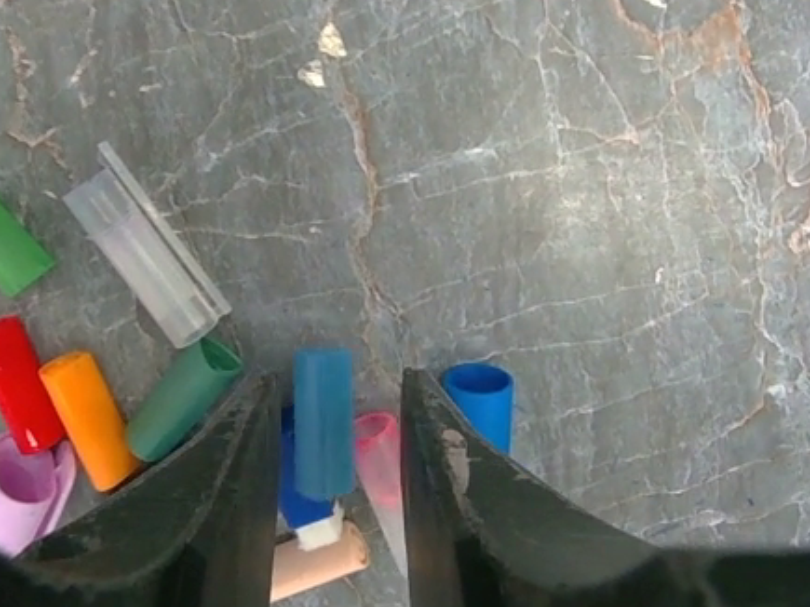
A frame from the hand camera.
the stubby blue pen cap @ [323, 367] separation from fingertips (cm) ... 2
